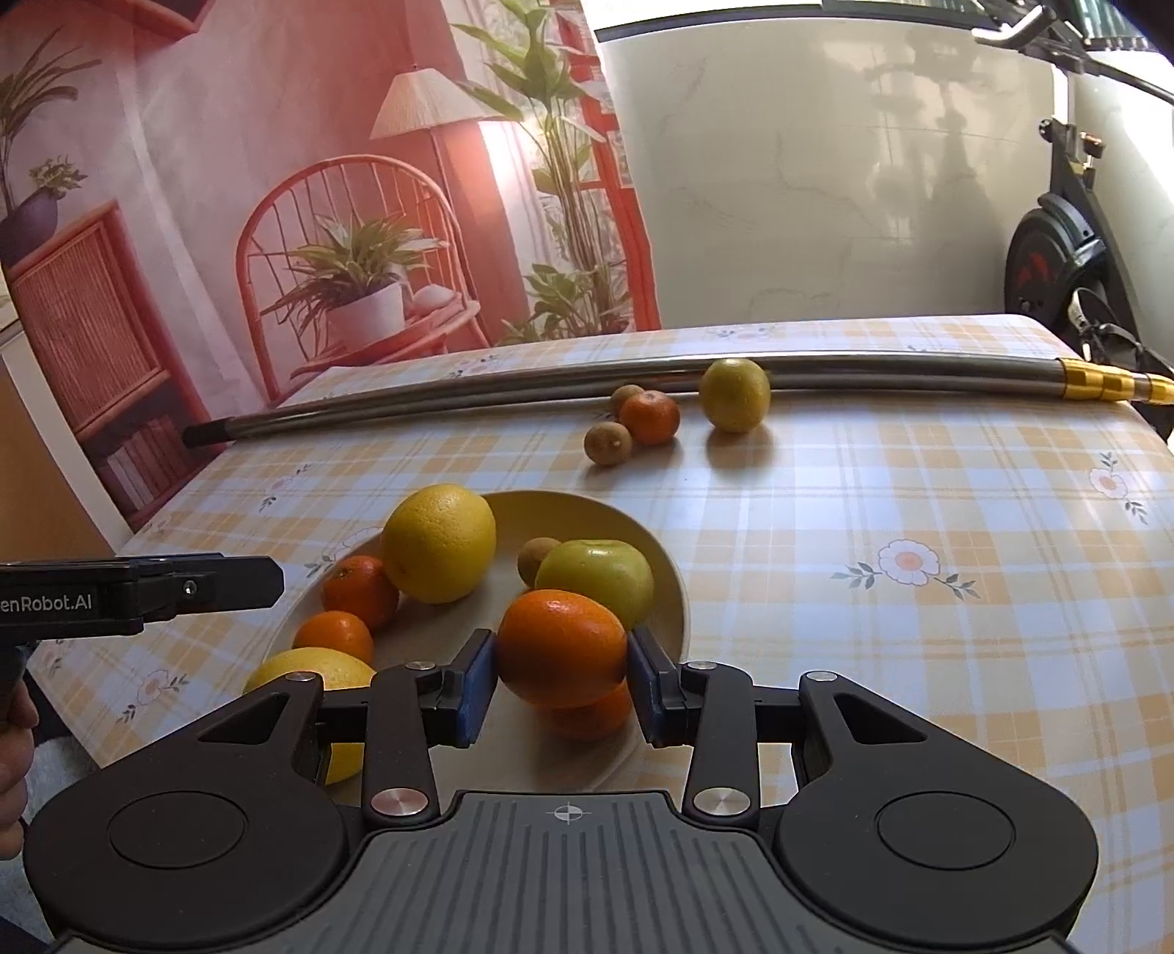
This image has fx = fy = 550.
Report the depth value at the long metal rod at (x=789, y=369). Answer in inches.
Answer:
Approximately 13.4 inches
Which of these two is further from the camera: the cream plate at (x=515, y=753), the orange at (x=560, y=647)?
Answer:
The cream plate
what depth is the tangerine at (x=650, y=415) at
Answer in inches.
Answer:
Approximately 12.8 inches
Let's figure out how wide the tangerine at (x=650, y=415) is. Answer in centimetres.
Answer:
Approximately 3.4 centimetres
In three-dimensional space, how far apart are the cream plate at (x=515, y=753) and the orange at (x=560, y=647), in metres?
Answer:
Approximately 0.089 metres
